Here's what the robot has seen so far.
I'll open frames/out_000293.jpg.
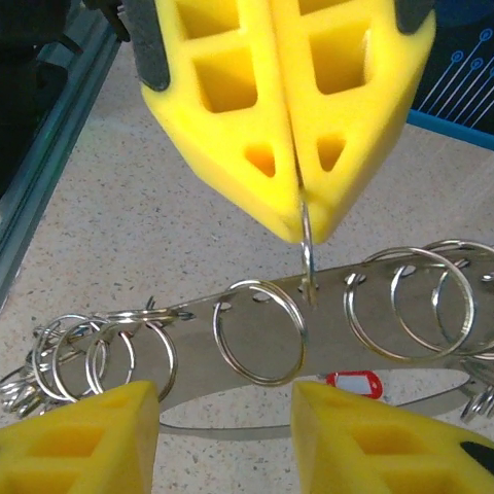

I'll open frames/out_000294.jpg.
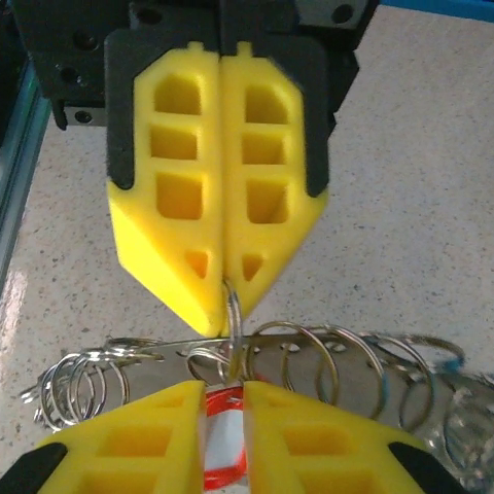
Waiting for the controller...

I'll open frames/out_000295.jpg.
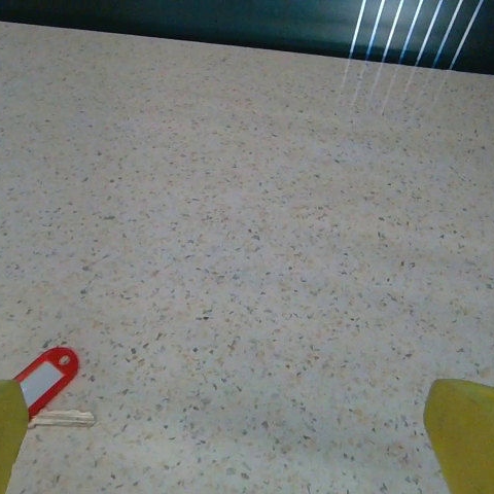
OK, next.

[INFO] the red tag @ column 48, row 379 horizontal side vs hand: left
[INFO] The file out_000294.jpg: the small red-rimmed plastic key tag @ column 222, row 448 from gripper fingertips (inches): 7.6
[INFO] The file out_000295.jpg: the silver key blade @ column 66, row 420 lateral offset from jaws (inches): 2.9 to the left
